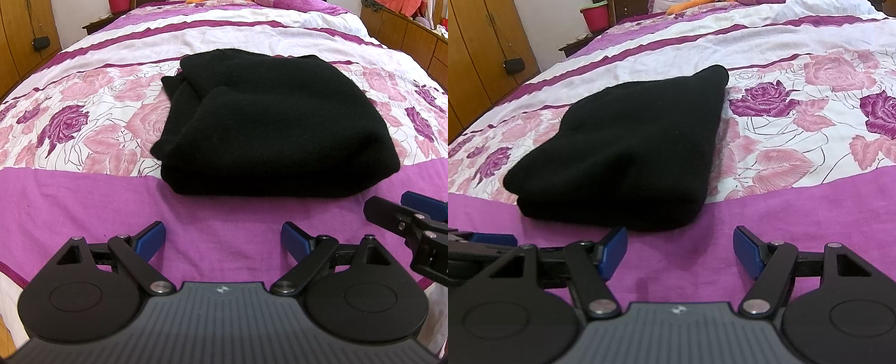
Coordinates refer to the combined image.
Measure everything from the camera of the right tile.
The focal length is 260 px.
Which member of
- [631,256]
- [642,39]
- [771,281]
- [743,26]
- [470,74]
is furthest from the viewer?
[470,74]

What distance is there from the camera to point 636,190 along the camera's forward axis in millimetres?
175

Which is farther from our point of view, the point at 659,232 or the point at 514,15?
the point at 514,15

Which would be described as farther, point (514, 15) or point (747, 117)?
point (514, 15)

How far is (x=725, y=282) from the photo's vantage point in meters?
0.159

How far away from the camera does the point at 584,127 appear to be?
0.266 metres

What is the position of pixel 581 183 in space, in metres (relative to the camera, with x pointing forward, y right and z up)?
(0.187, -0.067, -0.002)

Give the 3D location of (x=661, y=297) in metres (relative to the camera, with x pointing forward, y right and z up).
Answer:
(0.165, -0.007, -0.077)

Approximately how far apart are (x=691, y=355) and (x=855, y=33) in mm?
611

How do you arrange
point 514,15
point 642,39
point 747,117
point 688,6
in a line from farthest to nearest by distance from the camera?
point 514,15 > point 688,6 > point 642,39 > point 747,117

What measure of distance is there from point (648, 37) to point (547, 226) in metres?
0.793

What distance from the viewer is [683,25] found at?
78.4cm

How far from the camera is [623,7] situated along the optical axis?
1.830 m

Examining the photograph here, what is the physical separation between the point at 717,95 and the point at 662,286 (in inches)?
8.03

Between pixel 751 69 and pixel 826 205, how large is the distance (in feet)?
0.938

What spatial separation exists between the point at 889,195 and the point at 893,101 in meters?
0.160

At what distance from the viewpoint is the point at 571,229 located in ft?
0.746

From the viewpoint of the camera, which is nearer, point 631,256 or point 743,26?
point 631,256

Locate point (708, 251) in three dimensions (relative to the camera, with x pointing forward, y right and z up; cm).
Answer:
(17.8, 2.5, -4.9)

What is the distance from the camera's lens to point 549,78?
3.021 feet

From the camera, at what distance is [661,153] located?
6.76 inches

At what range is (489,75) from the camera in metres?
1.849

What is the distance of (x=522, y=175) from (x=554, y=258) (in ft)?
0.532
